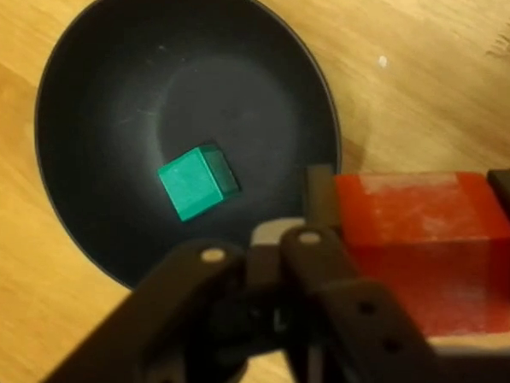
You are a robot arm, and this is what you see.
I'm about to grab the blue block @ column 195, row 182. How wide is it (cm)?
Roughly 4.0 cm.
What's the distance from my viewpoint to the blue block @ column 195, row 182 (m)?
Roughly 0.364 m.
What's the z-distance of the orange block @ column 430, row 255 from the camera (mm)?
Roughly 139 mm.
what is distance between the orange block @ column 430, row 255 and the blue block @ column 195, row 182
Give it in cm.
Roughly 24.3 cm.
